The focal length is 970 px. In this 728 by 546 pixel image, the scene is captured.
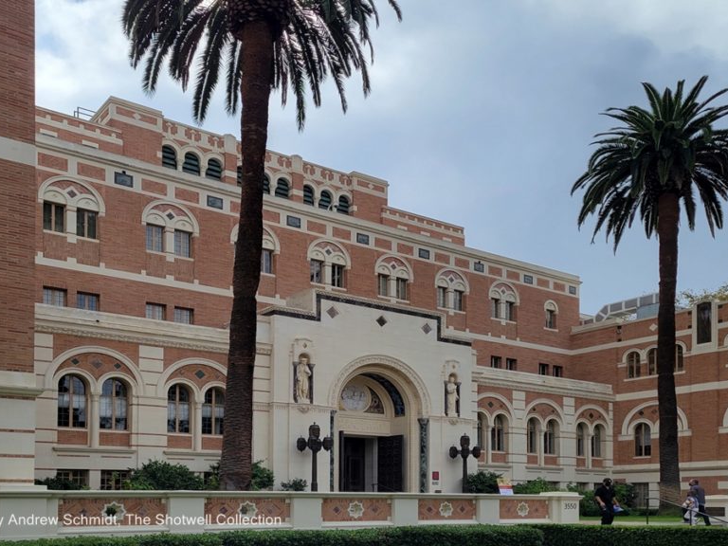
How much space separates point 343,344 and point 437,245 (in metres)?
14.8

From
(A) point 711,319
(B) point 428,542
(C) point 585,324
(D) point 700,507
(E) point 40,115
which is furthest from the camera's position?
(C) point 585,324

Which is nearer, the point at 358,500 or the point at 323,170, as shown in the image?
the point at 358,500

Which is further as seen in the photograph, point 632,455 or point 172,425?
point 632,455

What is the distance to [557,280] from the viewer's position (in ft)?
196

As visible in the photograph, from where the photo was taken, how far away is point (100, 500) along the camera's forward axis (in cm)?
1846

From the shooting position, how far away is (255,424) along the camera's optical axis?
36.3m

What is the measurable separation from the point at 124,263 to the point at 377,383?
12017 mm

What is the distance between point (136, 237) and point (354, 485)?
14.2 m

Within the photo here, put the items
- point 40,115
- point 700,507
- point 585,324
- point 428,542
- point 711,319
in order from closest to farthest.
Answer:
point 428,542 → point 700,507 → point 40,115 → point 711,319 → point 585,324

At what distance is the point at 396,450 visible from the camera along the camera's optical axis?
42.2 meters

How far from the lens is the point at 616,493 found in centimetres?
4826

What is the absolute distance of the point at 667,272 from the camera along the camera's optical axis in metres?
40.2

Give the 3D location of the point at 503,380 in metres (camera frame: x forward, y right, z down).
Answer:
(48.56, 6.97, 5.37)

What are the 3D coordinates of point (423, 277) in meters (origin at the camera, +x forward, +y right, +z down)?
(52.00, 3.17, 0.23)

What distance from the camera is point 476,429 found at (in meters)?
45.6

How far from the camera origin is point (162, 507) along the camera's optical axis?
1939 centimetres

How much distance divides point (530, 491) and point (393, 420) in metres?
7.31

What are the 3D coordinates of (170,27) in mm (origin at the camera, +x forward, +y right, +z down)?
(28493, -5726, -7266)

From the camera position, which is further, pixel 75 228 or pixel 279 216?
pixel 279 216

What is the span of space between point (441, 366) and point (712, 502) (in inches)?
509

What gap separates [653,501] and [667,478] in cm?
1455

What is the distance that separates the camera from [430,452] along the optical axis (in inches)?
1632
